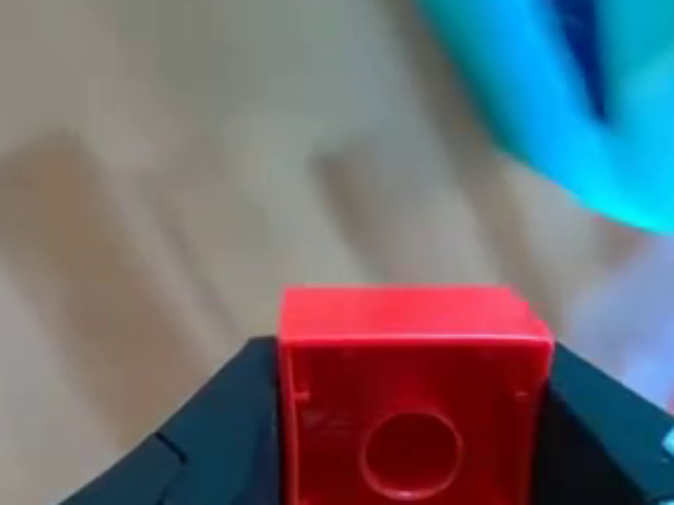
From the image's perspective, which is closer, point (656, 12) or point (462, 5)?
point (462, 5)

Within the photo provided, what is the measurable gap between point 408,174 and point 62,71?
11.2 cm

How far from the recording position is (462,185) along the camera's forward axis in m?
0.259

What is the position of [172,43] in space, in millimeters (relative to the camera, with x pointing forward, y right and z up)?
(213, -47, 59)

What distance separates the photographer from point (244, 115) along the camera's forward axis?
0.226 m

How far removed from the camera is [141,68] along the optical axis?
212 millimetres

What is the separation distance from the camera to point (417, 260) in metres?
0.261

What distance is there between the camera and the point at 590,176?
0.201 meters

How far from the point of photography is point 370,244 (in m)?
0.252

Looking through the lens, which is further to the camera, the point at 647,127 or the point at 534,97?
the point at 647,127

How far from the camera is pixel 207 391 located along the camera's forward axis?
8.6 centimetres

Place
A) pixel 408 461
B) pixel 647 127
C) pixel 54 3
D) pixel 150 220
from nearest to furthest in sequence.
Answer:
pixel 408 461 < pixel 54 3 < pixel 150 220 < pixel 647 127

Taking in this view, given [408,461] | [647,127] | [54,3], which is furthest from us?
[647,127]

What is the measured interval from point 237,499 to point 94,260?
168 mm

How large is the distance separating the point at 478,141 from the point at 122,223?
12.0cm

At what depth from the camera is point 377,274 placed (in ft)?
0.840

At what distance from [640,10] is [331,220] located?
5.22 inches

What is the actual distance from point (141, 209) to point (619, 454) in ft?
0.576

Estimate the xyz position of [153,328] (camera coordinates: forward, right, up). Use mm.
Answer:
(232, -56, -23)

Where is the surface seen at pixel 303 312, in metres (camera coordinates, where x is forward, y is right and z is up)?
(0.099, -0.004, -0.008)

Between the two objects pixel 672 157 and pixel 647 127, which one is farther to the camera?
pixel 647 127

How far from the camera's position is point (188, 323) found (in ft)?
0.773

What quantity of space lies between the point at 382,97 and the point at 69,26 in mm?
96
